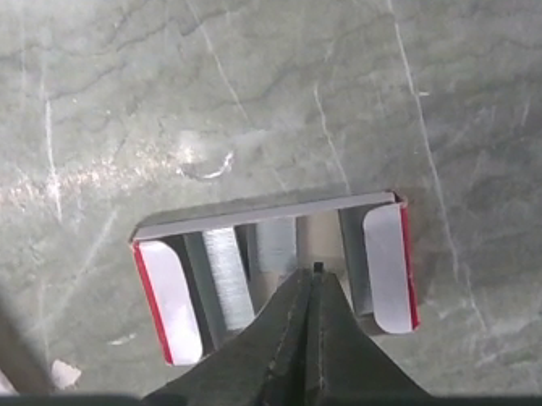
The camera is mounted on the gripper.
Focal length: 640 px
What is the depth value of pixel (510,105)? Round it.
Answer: About 15 centimetres.
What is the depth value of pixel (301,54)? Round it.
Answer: About 15 centimetres.
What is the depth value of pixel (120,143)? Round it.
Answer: About 16 centimetres.
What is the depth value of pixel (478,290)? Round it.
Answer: About 17 centimetres.
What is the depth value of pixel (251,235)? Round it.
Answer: About 17 centimetres.
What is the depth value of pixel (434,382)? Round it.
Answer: About 18 centimetres.
